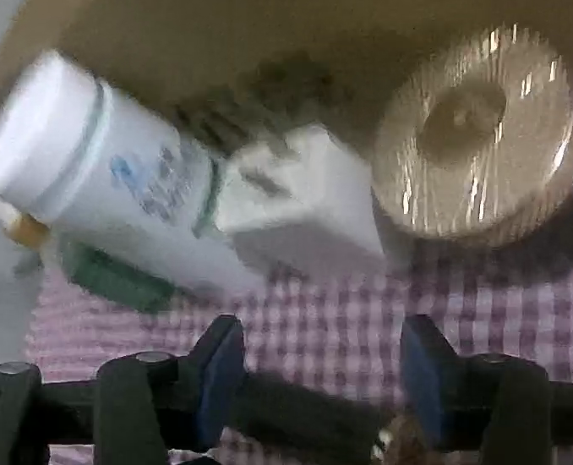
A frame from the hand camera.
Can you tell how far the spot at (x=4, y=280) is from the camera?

Looking through the camera, the spot at (x=4, y=280) is about 116.2 cm away.

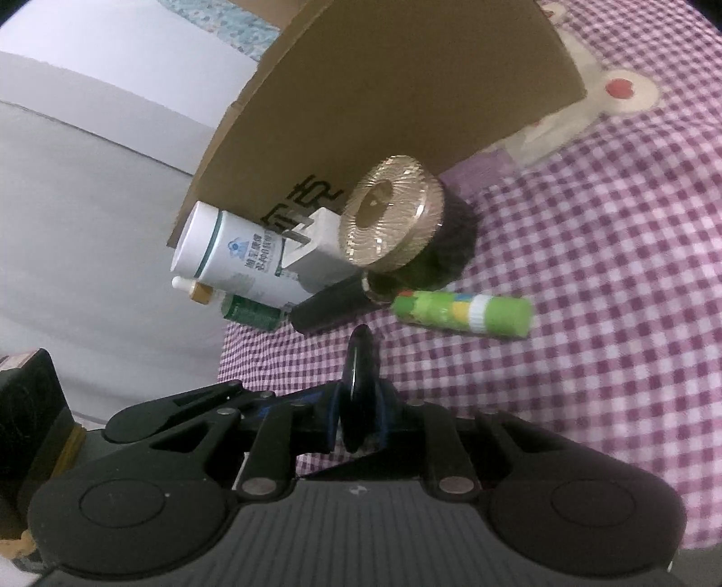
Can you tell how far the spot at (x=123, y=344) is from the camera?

Looking through the camera, the spot at (x=123, y=344) is about 91.3 cm away.

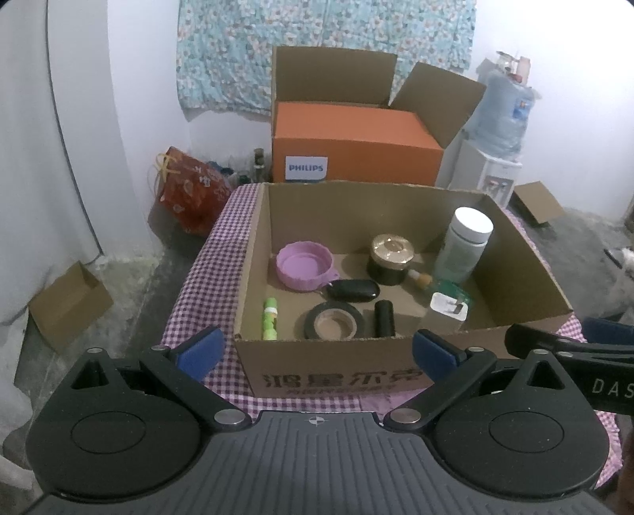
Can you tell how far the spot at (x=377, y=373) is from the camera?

Looking through the camera, the spot at (x=377, y=373) is about 23.5 cm away.

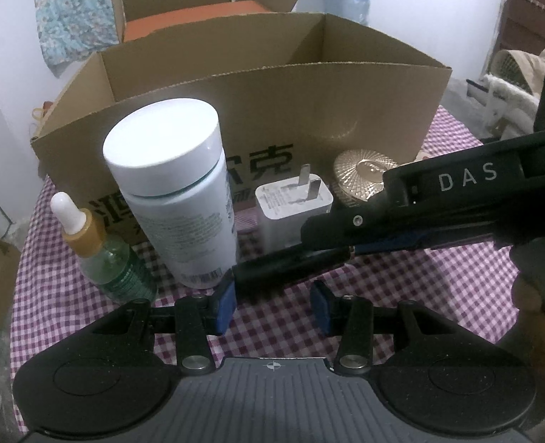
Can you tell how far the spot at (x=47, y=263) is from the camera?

Looking through the camera, the spot at (x=47, y=263) is about 17.0 cm away.

